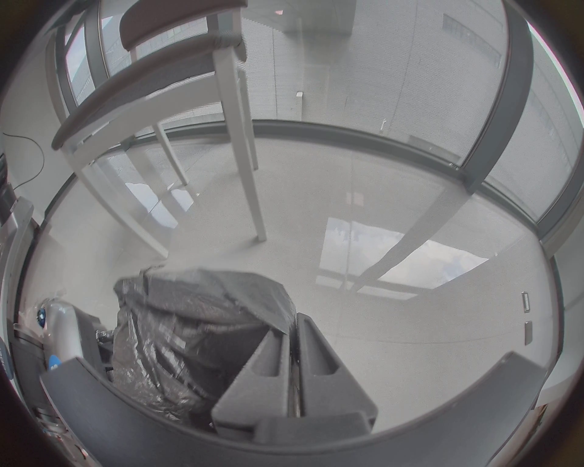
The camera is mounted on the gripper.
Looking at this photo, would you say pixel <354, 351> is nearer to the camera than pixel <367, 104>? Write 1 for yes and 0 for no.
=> 1
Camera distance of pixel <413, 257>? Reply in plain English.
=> Depth: 0.409 meters.
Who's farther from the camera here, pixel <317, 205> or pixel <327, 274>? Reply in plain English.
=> The farther one is pixel <317, 205>.
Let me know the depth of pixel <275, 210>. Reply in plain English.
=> That's 0.517 meters.
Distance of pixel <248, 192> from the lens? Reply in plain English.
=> Somewhere near 0.323 meters.
